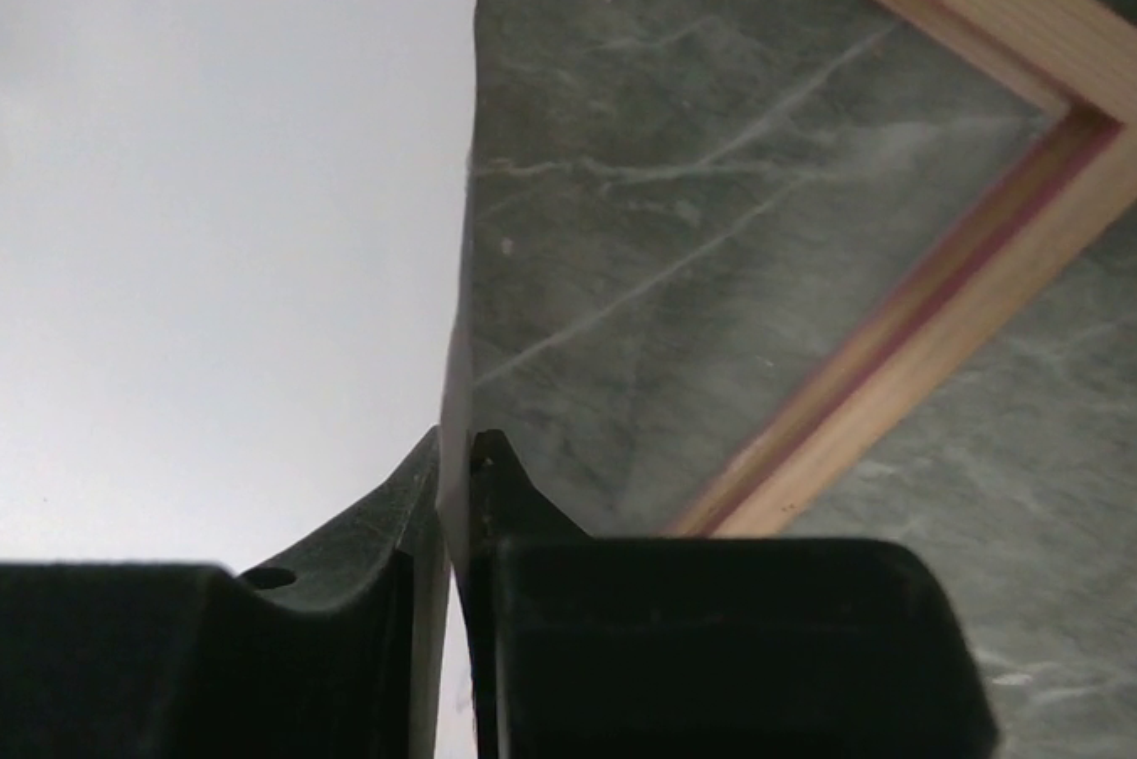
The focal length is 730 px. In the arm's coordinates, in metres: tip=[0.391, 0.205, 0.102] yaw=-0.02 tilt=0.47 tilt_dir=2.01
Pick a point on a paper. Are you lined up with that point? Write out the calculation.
Paper: at (175, 137)
Where the gripper would land: (541, 286)
Error right in the picture ~ -0.118 m
Error up in the picture ~ 0.042 m
Picture right, in the arm's axes = (cos(yaw), sin(yaw)) = (cos(-0.02), sin(-0.02)) = (1.000, -0.020)
Picture up, in the arm's axes = (-sin(yaw), cos(yaw)) = (0.020, 1.000)
Move = error right * picture right + error up * picture up = -0.118 * (1.000, -0.020) + 0.042 * (0.020, 1.000) = (-0.117, 0.044) m
Goal = tip + move = (0.391, 0.205) + (-0.117, 0.044) = (0.274, 0.249) m
Distance to move = sqrt((-0.117)**2 + 0.044**2) = 0.125 m
Lined up (within 0.02 m)? 0.125 >= 0.02, so no
